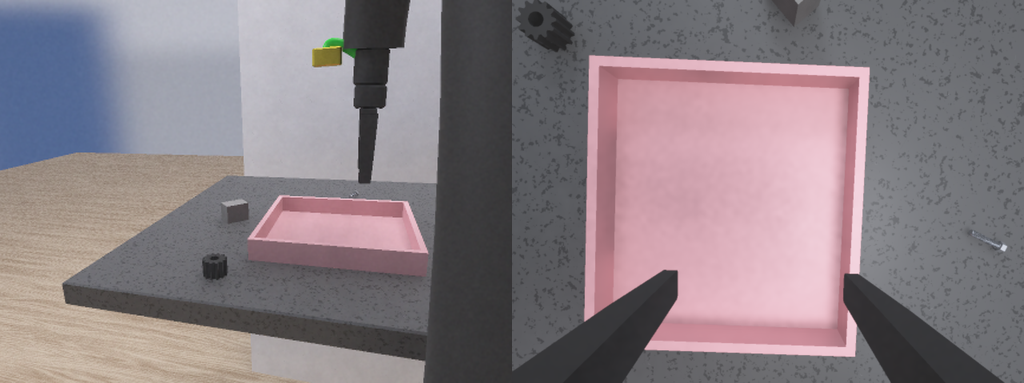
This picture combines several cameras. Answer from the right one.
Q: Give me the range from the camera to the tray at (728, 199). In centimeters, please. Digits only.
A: 22.9
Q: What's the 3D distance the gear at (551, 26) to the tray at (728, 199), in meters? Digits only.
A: 0.178
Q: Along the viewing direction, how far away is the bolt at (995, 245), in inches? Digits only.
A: 9.0
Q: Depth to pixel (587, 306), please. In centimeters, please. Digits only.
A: 20.5
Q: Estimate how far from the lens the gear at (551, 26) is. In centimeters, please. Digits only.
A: 20.6
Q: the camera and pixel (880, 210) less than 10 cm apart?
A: No.
